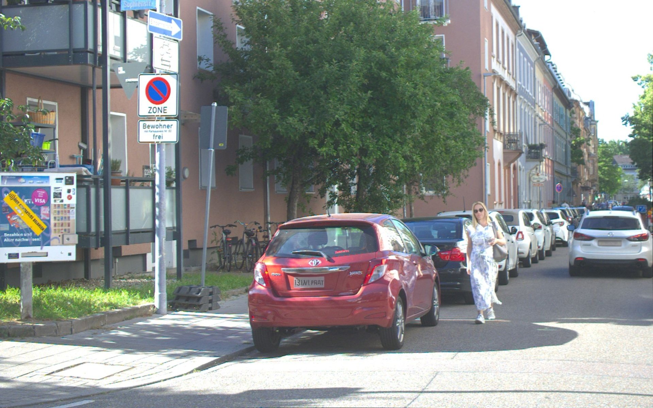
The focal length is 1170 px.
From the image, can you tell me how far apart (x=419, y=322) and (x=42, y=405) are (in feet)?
17.0

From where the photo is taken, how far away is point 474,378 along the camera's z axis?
10532 millimetres

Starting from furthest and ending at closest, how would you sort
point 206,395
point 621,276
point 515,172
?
point 515,172
point 621,276
point 206,395

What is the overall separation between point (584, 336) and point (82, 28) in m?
8.89

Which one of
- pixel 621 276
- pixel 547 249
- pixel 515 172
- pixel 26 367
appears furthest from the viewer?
pixel 515 172

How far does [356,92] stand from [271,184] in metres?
6.52

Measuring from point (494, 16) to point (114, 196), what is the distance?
36494 mm

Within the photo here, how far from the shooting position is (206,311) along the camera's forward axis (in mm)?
16477

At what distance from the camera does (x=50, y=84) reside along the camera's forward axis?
1995 cm

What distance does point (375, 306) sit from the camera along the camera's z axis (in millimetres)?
12376

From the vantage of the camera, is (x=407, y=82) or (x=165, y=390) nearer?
(x=165, y=390)

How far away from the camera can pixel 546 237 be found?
3134 centimetres

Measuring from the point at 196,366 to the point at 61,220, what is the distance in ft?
8.84

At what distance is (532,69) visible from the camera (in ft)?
238

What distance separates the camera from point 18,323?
13677mm

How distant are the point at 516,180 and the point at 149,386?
52.6m

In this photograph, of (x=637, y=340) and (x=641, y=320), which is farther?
(x=641, y=320)

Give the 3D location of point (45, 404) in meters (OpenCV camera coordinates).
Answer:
(-2.33, 1.69, 9.71)

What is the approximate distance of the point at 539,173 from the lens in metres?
75.3

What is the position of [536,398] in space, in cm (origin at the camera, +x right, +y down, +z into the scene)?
(168, 157, 923)

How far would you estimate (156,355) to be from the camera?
40.9ft

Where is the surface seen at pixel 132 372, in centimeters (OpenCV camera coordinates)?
(-186, 166, 1131)

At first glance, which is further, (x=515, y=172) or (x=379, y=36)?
(x=515, y=172)
